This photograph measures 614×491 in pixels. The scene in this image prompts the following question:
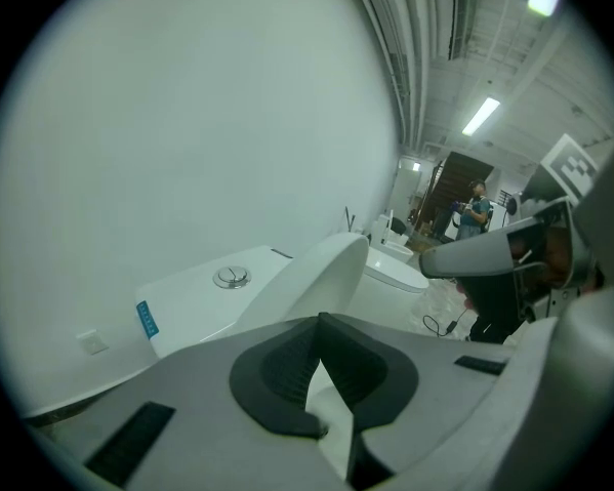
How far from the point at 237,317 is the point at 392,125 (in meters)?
3.053

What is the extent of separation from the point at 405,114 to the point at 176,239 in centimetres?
330.6

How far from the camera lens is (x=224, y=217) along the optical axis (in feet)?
1.771

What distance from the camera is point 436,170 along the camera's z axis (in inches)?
129.90

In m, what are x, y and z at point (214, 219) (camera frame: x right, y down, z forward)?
(-0.328, -0.089, 0.508)

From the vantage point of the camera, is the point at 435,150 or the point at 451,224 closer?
the point at 435,150

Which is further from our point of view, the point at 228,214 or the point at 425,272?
the point at 228,214

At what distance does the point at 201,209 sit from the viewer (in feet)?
1.490

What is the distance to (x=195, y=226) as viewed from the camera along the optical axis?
0.456 meters

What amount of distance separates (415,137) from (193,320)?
13.539 ft

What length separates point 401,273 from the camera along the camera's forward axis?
0.879 metres

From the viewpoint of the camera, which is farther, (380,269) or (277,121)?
(380,269)

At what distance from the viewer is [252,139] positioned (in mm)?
493

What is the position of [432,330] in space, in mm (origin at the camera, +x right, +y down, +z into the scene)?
(1052, 740, 999)

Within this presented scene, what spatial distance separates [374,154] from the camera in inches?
65.59

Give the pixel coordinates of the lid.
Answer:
(321, 274)

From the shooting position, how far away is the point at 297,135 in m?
0.656

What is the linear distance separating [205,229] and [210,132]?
313 millimetres
